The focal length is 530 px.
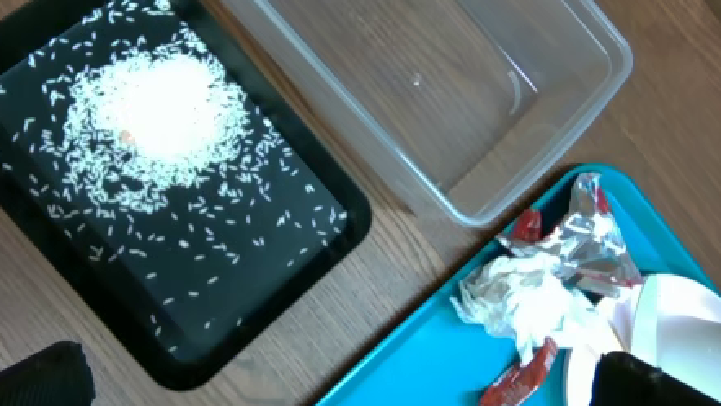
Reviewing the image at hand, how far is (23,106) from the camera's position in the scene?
1.205 feet

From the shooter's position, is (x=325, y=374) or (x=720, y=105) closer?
(x=325, y=374)

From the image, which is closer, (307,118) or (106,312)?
(106,312)

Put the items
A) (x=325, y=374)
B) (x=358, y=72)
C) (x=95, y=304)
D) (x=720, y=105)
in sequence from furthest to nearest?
(x=720, y=105), (x=358, y=72), (x=325, y=374), (x=95, y=304)

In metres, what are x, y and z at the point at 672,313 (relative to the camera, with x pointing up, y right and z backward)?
(-0.092, 0.258, -0.448)

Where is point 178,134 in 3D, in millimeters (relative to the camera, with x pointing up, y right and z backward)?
(51, -137, -391)

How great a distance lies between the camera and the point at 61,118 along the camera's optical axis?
37.2cm

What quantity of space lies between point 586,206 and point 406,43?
0.20m

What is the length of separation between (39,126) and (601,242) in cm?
44.0

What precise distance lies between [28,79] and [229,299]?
0.708ft

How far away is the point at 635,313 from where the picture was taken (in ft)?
1.42

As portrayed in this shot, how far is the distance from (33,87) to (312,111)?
204mm

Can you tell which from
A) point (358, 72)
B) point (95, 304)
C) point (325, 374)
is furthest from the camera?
point (358, 72)

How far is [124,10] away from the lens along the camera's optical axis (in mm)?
390

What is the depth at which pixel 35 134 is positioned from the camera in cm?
36.8

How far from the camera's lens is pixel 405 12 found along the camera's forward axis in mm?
447

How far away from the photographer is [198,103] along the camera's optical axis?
396mm

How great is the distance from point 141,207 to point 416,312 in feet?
0.72

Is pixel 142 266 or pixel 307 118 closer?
pixel 142 266

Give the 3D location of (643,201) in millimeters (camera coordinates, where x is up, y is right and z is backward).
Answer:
(2, 243, -463)

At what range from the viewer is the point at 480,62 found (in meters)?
0.46

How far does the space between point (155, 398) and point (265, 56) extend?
0.877 feet

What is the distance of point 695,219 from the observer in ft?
1.63
